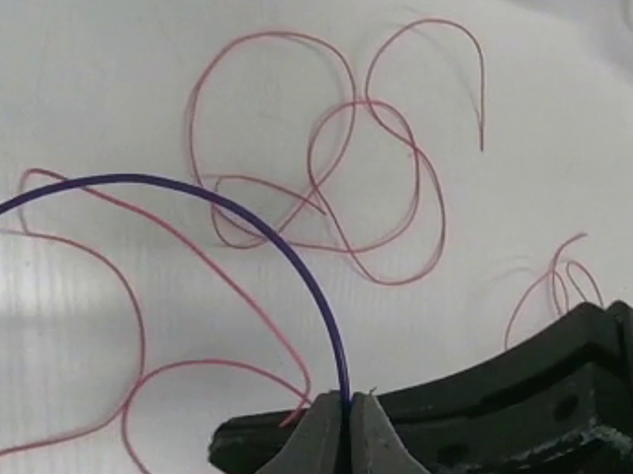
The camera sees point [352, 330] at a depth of 35.2 cm.
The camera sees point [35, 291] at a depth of 26.7 cm.
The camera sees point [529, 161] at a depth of 43.3 cm.
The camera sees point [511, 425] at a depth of 17.9 cm.
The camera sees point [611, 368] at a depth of 18.1 cm.
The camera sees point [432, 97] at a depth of 38.8 cm.
